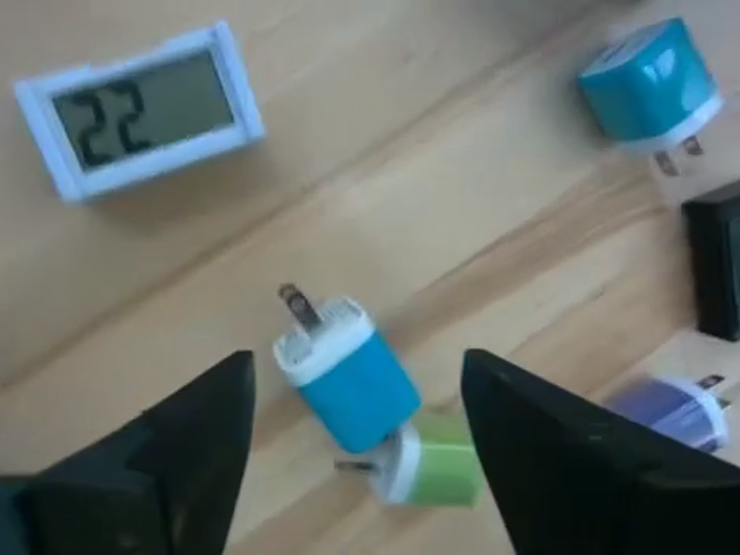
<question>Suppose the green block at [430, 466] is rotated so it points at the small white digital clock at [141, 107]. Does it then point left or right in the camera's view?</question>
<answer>Left</answer>
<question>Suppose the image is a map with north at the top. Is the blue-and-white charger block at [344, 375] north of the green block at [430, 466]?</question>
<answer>Yes</answer>
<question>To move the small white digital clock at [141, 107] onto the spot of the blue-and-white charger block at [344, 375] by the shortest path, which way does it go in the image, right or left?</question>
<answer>Right</answer>
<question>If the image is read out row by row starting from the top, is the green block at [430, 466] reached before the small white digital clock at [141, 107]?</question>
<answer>No</answer>
